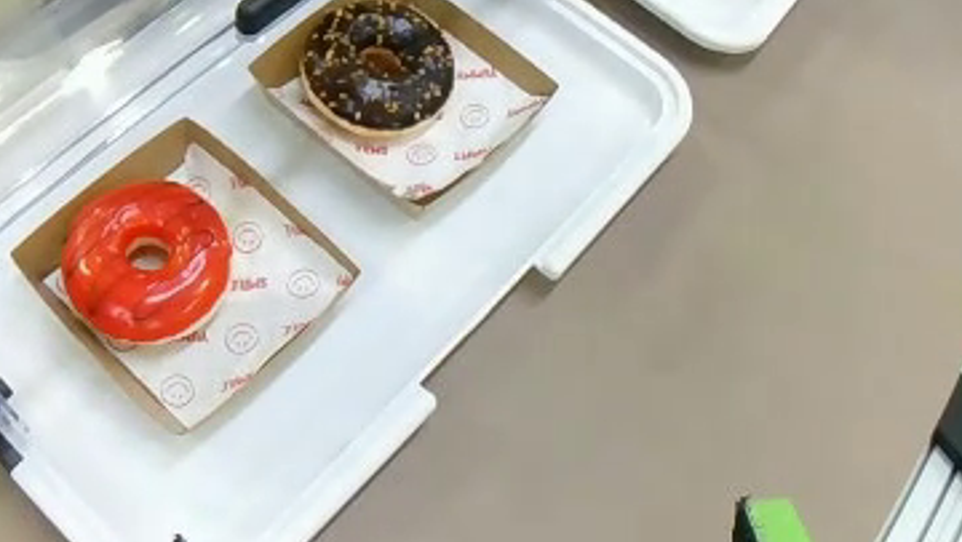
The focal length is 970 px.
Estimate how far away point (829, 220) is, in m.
0.597
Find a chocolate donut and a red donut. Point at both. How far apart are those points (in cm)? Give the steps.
Chocolate donut: at (378, 62), depth ≈ 57.0 cm
Red donut: at (129, 300), depth ≈ 48.1 cm
Difference in the image plane ≈ 18.7 cm
Depth difference = 57.0 − 48.1 = 8.9 cm
Distance = √(difference in the image plane² + depth difference²) = √(18.7² + 8.9²) = 20.7 cm
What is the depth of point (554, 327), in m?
0.544
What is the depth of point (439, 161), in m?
0.571
